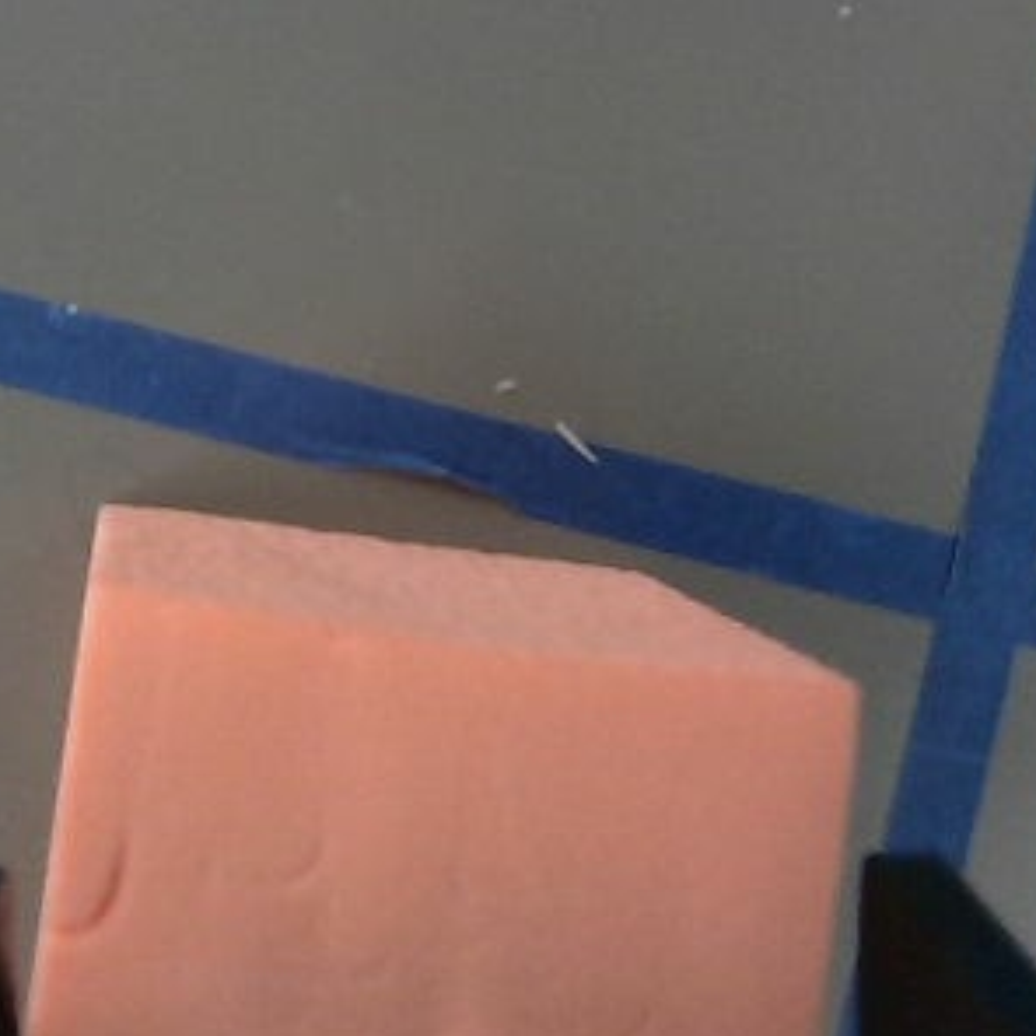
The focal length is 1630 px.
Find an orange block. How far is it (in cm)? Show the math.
Location: (453, 845)
Edges: (56, 835), (830, 934)
Span in pixels = √((830 − 56)² + (934 − 835)²) = 780 px
True span ≈ 5.6 cm
Distance from the camera = focal length × true span ÷ span in pixels = 1630 × 5.6 ÷ 780 = 11.7 cm
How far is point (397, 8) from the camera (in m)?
0.182
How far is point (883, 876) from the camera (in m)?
0.133
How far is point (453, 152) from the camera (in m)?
0.183
